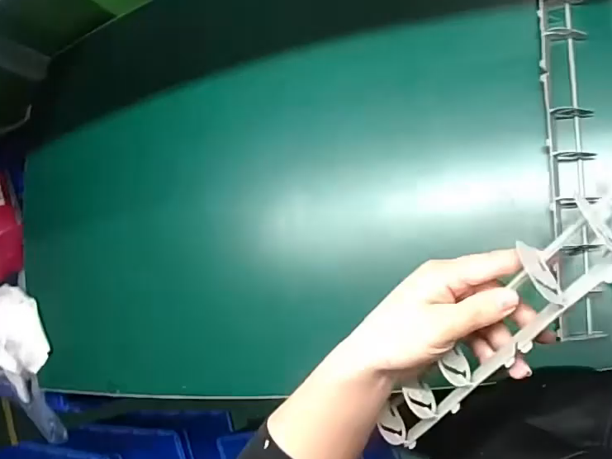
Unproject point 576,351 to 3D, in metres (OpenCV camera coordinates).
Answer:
(0.264, 0.126, 0.442)

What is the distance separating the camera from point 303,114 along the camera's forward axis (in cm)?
64.3

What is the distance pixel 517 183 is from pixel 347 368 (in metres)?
0.288

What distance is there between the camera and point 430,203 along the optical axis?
1.762 ft

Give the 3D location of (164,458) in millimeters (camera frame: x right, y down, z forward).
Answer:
(-454, 605, 1297)

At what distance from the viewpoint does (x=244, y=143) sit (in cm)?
66.5

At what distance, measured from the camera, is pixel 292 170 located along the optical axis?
24.84 inches

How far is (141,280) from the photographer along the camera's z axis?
69.4 cm

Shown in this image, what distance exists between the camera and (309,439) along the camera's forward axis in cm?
34.4

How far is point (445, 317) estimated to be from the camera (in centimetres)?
29.7

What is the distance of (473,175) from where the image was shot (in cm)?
52.0

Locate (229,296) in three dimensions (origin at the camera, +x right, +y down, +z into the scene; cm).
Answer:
(-10.1, 8.1, 63.7)

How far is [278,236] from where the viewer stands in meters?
0.615
